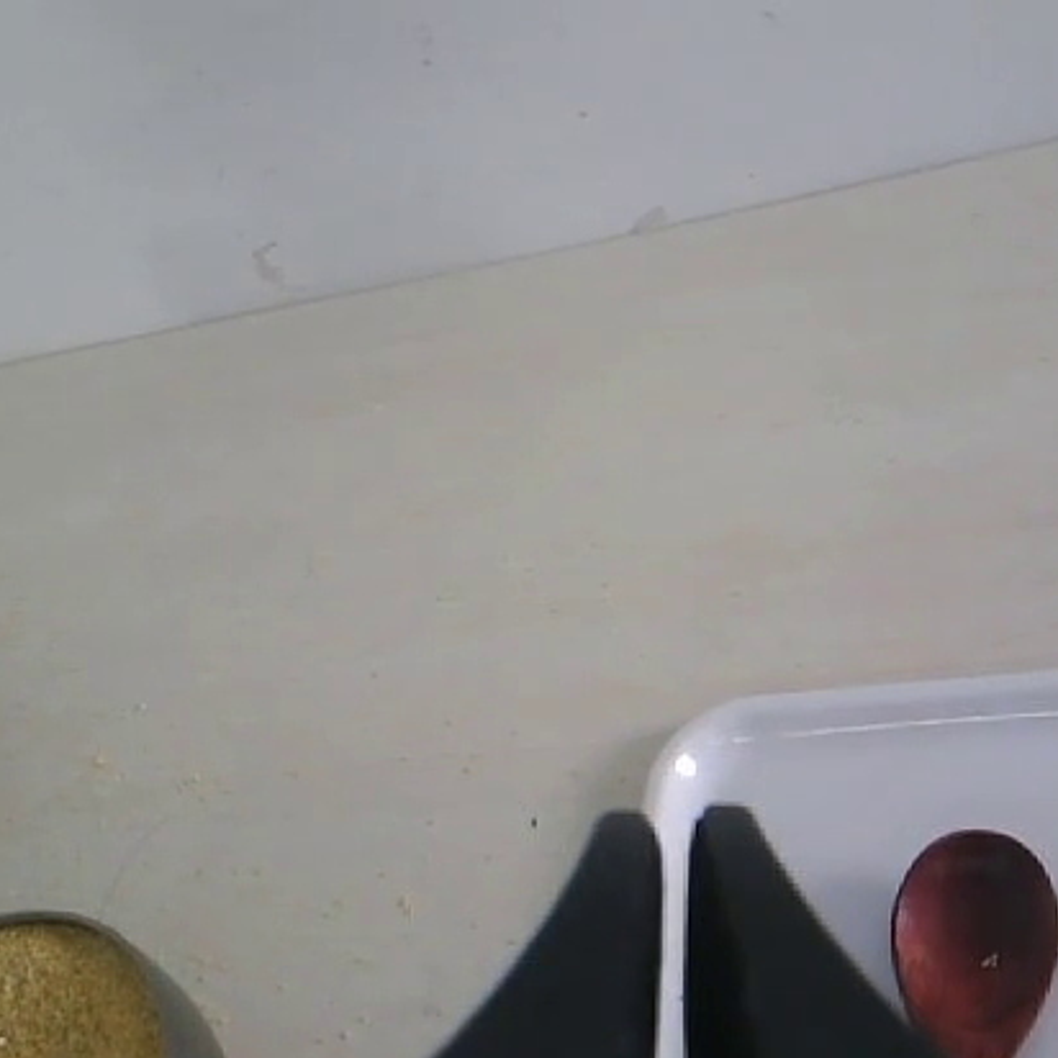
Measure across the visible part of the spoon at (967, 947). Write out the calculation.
True size ≈ 4.0 cm
Endpoints: (895, 911), (1049, 988)
Apparent size = √((1049 - 895)² + (988 - 911)²) = 172 px
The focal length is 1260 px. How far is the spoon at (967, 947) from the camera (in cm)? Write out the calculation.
Depth = focal length × true size / apparent size = 1260 × 4.0 / 172 = 29.3 cm
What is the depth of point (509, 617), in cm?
46.6
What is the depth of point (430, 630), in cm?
47.5
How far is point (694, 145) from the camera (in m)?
0.579
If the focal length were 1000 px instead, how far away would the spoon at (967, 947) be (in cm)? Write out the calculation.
Depth = focal length × true size / apparent size = 1000 × 4.0 / 172 = 23.3 cm
